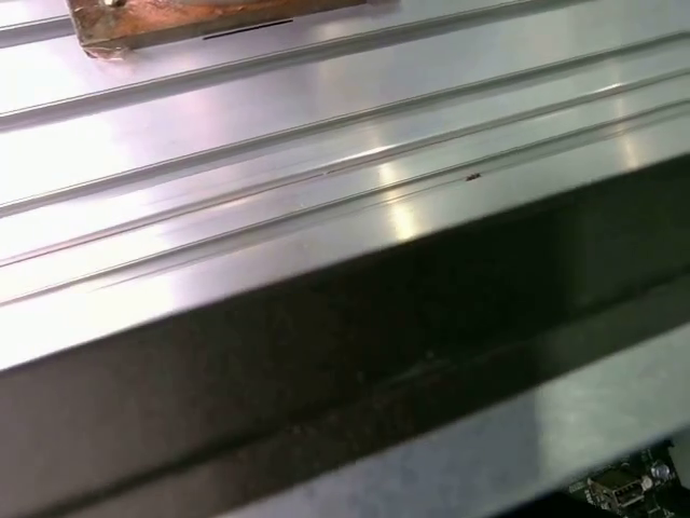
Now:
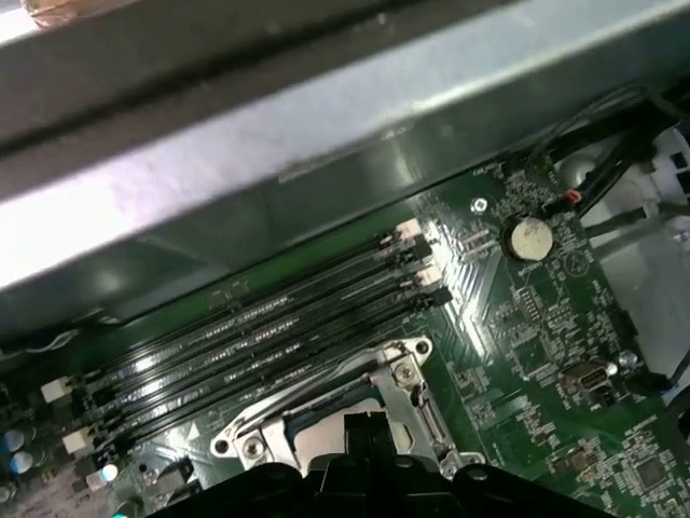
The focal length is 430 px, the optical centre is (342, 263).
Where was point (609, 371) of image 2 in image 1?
[645, 486]
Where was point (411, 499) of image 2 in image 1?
on the gripper
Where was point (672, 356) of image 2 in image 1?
out of view
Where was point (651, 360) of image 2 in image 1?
[681, 471]
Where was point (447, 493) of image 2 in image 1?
on the gripper
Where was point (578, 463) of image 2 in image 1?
out of view
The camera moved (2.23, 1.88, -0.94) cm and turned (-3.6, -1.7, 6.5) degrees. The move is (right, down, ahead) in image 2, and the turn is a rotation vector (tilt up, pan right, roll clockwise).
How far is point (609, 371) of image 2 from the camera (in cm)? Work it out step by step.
Same point in image 1: (645, 486)
Lens distortion: small
With the camera's turn undone = (645, 486) rotated by (3.6, 1.7, -6.5) degrees = (678, 422)
Disparity in x = 678 - 609 = 69 px
Pixels from centre = 678 - 342 = 336 px
Depth = (focal length · move right - pixels from centre · move ahead) / disparity = (430 · 2.23 - 336 · (-0.94)) / 69 = (958.9 - (-315.84)) / 69 = 1274.74 / 69 = 18.5 cm
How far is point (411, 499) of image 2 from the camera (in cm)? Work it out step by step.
Same point in image 1: it moves with the camera, so can't triangulate
Depth ≈ 9.0 cm
